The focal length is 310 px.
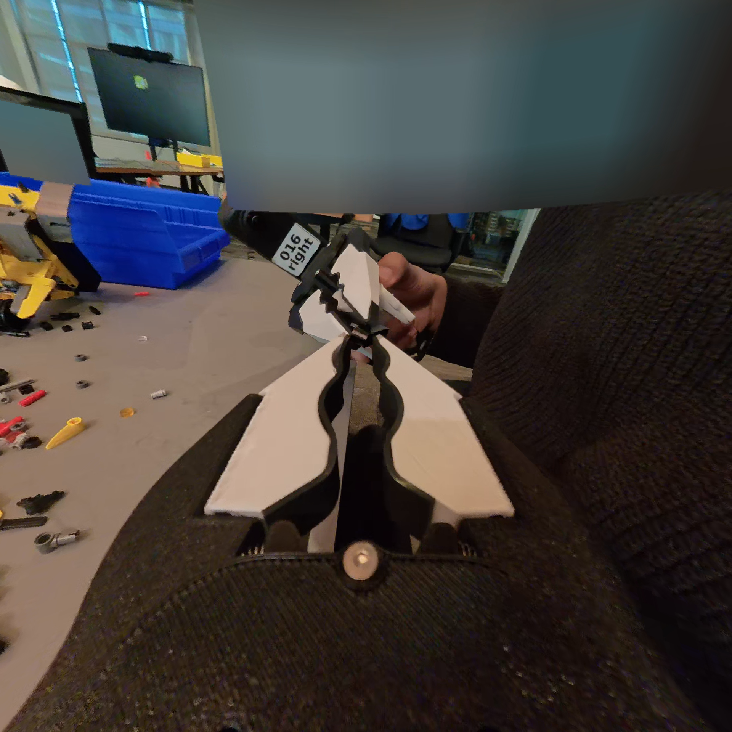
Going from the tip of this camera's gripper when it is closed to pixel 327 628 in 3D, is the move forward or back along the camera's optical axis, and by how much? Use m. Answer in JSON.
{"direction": "back", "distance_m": 0.108}

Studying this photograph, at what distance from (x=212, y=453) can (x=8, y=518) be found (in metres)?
0.18

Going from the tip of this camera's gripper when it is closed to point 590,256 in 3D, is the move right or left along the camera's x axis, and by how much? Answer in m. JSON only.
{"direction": "right", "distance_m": 0.122}

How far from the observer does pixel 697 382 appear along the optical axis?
0.375 ft

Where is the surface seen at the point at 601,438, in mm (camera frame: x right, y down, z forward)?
(113, 35, 147)

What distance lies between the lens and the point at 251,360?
0.31 m

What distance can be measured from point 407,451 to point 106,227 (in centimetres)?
48.5

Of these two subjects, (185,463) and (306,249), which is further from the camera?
(306,249)

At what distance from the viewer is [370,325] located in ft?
0.50

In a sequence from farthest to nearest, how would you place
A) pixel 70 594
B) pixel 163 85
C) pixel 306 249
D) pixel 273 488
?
pixel 163 85 → pixel 306 249 → pixel 70 594 → pixel 273 488

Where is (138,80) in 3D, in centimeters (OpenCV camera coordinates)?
(-315.4, -396.4, 426.6)

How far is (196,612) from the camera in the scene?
0.05m

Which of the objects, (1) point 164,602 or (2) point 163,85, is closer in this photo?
(1) point 164,602

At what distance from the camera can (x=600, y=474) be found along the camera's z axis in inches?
5.32

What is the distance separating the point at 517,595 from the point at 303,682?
33 mm

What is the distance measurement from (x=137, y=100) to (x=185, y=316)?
6255 millimetres

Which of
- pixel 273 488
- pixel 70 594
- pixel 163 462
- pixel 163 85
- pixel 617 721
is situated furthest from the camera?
pixel 163 85

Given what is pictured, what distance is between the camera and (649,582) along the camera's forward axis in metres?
0.11

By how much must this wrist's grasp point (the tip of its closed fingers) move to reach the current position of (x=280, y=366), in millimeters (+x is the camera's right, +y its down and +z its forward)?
(-87, 15, 158)

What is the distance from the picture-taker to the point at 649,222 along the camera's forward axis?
137 mm

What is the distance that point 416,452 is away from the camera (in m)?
0.08

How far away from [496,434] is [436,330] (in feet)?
0.73

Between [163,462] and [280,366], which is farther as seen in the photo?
[280,366]

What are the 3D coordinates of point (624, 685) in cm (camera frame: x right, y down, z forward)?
(3.4, 4.1, 4.0)

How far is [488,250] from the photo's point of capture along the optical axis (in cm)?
442.5

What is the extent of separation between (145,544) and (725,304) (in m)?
0.18

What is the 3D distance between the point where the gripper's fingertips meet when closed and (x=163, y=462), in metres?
0.16
